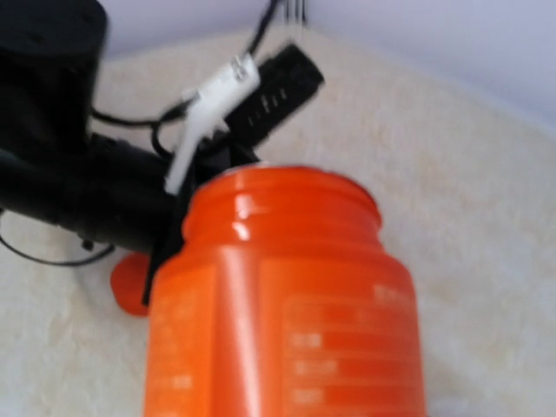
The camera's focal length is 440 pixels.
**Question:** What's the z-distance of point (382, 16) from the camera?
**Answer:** about 74.1 cm

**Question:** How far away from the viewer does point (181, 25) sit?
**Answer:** about 80.4 cm

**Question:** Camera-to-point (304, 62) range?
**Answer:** about 20.0 cm

